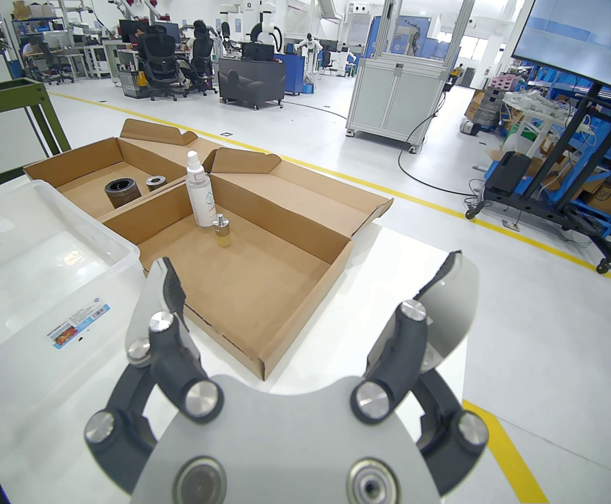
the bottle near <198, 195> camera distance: 0.397 m
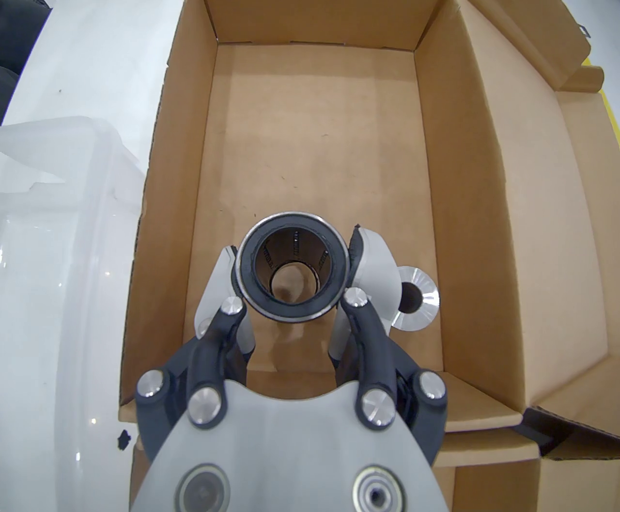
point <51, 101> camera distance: 0.221 m
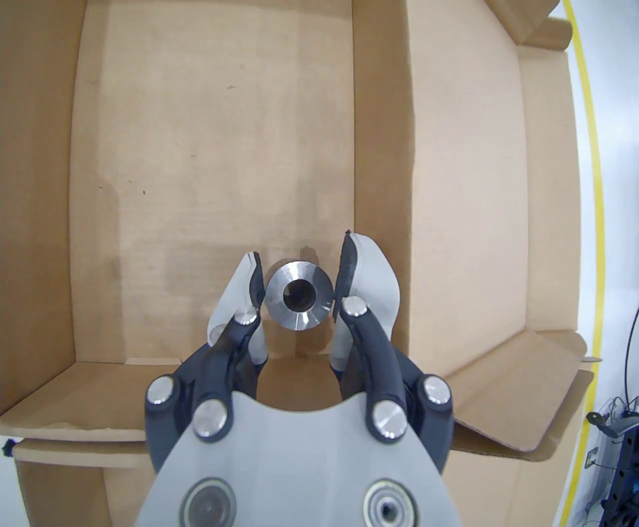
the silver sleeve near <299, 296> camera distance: 0.132 m
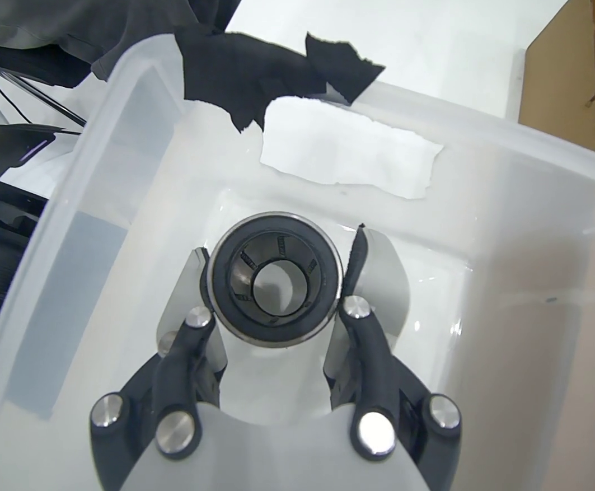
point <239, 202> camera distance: 0.178 m
